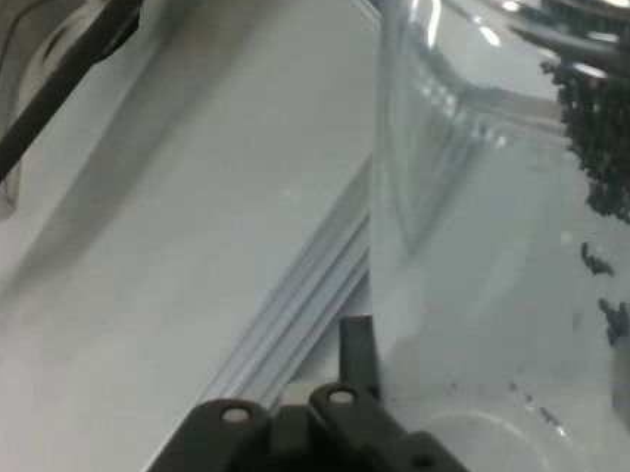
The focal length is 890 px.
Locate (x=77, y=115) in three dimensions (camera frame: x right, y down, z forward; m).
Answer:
(-0.545, -0.279, 2.065)

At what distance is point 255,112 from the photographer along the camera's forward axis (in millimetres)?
1546

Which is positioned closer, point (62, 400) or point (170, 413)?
point (170, 413)

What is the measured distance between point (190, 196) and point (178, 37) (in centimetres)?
56.6

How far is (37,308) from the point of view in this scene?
165.0 cm

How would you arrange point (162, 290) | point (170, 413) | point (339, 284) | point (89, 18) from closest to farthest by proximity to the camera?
point (339, 284)
point (170, 413)
point (162, 290)
point (89, 18)

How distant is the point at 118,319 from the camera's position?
1.451m

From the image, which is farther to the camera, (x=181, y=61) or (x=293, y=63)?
(x=181, y=61)

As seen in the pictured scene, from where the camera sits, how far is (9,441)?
145.1 centimetres

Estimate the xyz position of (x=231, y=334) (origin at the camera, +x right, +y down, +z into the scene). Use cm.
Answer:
(-11.4, 13.6, 123.9)

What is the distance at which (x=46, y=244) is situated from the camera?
5.839 ft

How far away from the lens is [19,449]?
142.1 cm

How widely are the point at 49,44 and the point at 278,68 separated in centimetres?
49.0

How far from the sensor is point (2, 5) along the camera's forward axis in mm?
1653

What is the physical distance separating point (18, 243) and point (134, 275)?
48.3 centimetres

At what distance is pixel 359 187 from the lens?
3.578ft

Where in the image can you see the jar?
(495, 284)

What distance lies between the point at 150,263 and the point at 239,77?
40.7 cm
